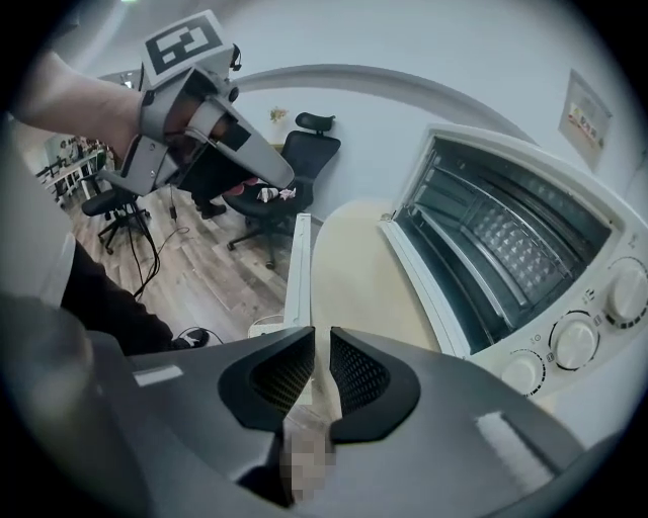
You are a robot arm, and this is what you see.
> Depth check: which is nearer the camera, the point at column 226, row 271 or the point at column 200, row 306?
the point at column 200, row 306
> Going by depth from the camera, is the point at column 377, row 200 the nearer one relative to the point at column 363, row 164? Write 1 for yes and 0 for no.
1
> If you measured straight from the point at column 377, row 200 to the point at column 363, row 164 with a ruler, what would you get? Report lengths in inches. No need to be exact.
around 29 inches
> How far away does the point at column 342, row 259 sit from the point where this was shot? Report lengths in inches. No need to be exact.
around 10 inches
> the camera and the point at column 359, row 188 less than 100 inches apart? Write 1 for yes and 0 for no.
1
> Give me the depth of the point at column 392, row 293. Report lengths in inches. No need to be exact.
around 9 inches
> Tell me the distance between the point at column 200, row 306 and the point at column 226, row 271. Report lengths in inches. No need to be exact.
around 12 inches
